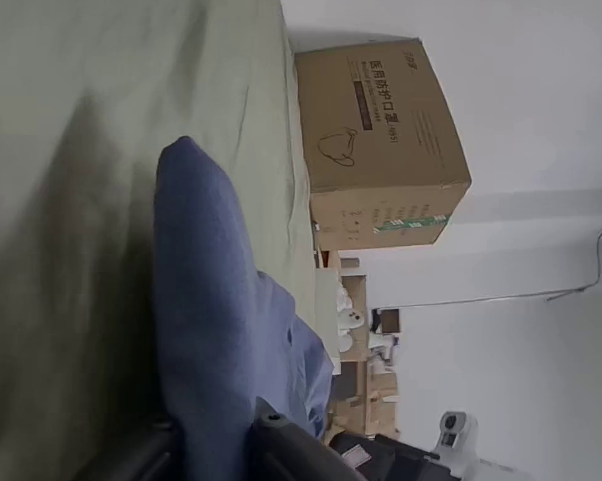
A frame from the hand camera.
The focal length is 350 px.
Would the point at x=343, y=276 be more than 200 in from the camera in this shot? no
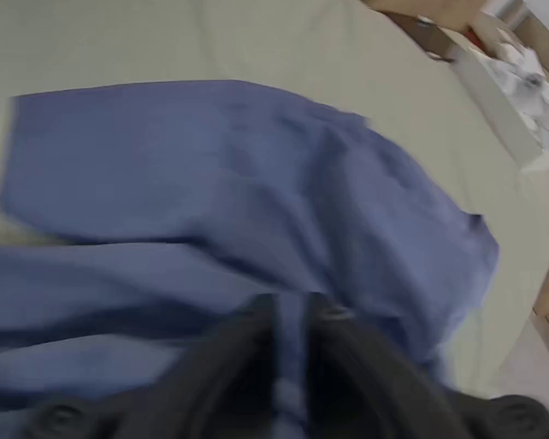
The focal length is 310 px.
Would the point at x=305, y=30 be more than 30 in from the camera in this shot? no
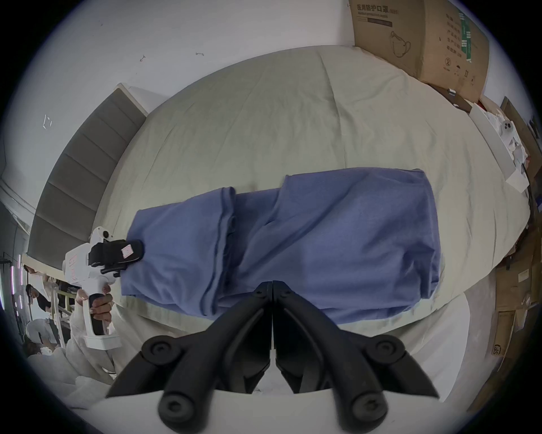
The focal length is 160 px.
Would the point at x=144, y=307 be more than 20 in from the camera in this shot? no
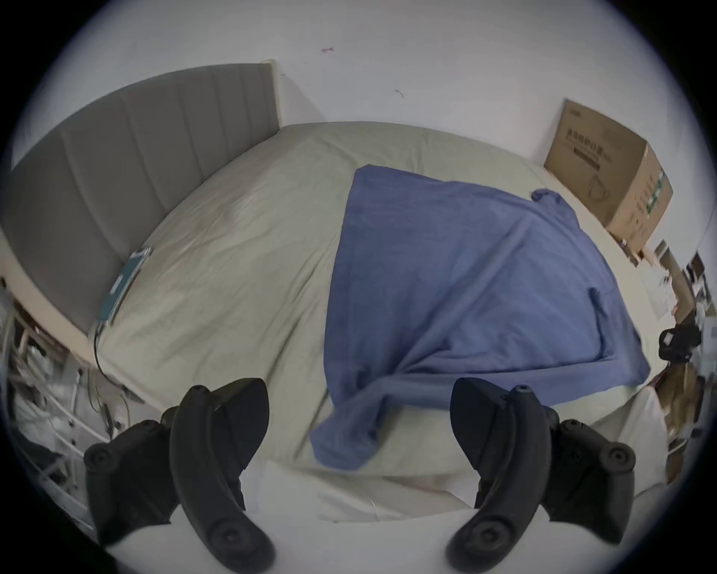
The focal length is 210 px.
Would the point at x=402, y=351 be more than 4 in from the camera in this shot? yes
